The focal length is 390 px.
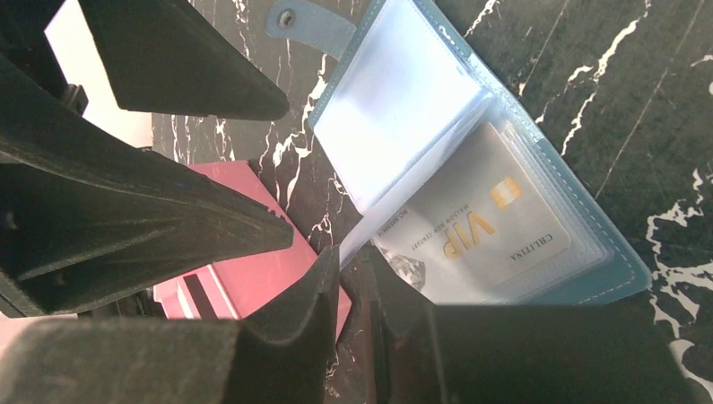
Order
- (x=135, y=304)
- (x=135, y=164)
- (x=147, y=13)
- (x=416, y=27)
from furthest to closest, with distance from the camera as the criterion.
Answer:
1. (x=135, y=304)
2. (x=416, y=27)
3. (x=147, y=13)
4. (x=135, y=164)

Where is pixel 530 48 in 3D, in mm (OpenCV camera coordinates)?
(63, -55, 139)

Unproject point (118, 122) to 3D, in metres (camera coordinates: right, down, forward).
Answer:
(-0.374, -0.125, 0.606)

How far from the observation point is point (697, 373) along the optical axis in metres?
0.12

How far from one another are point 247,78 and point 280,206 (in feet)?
0.47

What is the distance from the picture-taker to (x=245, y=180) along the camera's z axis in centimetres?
31.3

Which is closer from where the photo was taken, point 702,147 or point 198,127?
point 702,147

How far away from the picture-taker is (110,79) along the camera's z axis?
16.1 cm

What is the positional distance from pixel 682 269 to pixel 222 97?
7.20 inches

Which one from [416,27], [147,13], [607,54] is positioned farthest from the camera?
[416,27]

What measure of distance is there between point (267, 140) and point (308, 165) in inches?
2.30

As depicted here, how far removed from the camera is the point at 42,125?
8.2 cm

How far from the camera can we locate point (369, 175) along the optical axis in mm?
205

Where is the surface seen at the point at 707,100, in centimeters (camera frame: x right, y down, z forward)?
(9.6, -2.8, 10.6)

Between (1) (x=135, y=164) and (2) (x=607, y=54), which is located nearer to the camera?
(1) (x=135, y=164)

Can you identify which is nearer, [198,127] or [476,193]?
[476,193]

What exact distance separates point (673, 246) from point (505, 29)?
0.09 meters

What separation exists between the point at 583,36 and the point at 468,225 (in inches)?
3.06

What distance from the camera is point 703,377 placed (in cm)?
11.6

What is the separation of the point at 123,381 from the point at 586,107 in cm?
14.4

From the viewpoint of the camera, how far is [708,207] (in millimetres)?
109

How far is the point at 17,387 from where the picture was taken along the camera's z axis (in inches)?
1.17

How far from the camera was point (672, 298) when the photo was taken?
0.12m
